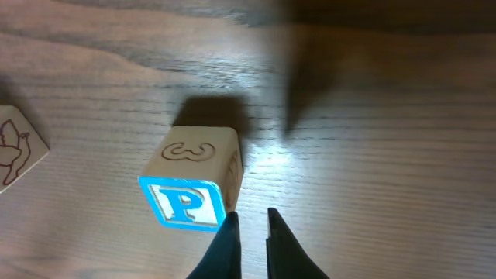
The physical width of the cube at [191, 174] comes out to 4 cm.
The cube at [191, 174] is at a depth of 9 cm.
